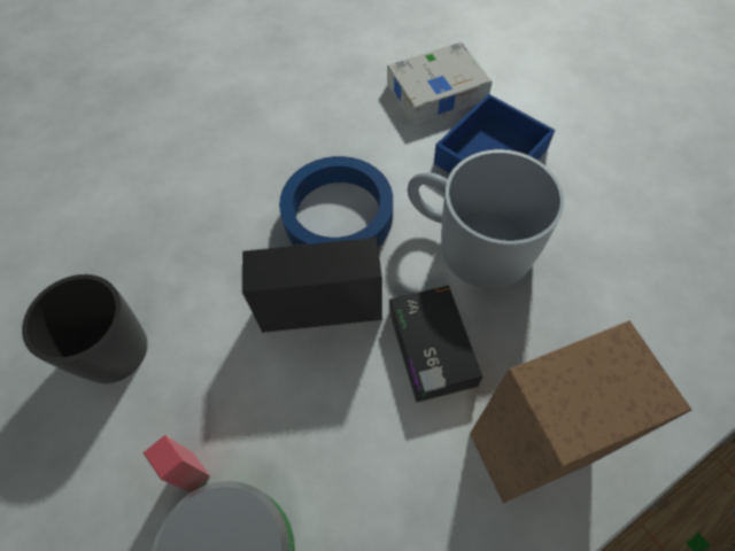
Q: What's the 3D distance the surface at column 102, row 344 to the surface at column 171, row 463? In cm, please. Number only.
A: 10
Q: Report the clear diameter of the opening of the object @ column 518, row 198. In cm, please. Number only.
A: 8
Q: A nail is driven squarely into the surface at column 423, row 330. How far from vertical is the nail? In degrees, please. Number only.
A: 0
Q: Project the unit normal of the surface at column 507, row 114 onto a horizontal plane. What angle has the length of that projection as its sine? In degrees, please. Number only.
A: 89
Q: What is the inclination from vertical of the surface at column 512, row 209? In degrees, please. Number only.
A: 6
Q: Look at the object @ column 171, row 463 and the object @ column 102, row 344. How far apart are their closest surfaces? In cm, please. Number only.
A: 8
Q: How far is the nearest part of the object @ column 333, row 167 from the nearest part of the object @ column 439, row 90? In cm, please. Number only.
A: 8
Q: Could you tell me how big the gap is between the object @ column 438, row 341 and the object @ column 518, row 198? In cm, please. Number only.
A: 2
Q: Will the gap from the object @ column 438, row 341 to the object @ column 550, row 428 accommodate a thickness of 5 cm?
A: Nope.
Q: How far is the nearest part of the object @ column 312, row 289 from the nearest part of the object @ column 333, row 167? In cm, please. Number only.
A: 2
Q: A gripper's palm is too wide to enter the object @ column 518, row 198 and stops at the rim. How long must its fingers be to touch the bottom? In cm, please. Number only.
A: 7
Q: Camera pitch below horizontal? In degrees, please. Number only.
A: 61
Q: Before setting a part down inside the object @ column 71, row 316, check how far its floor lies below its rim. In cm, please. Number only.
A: 6
